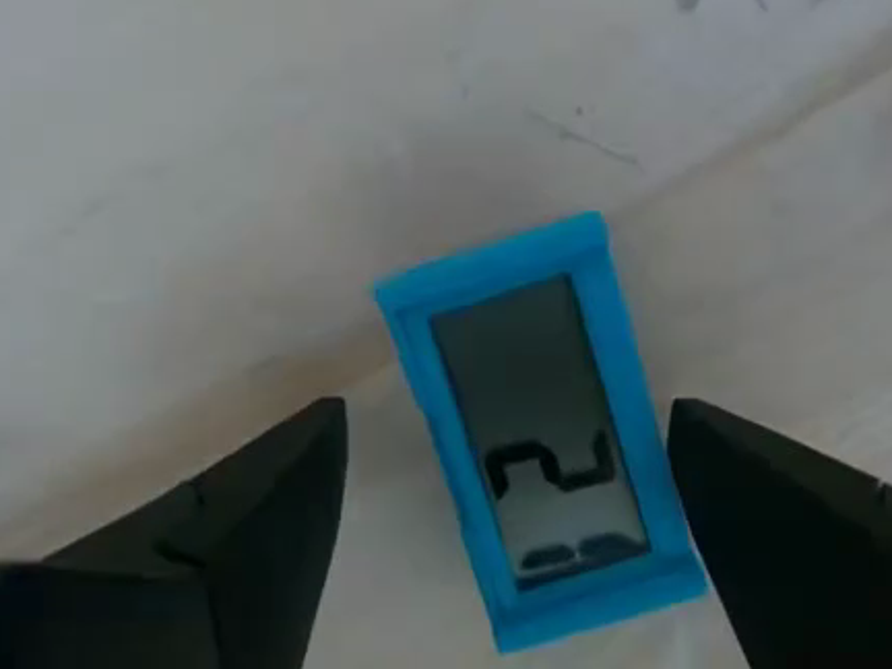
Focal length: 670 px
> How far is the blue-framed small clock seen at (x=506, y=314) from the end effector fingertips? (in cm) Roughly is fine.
The gap is 2 cm.
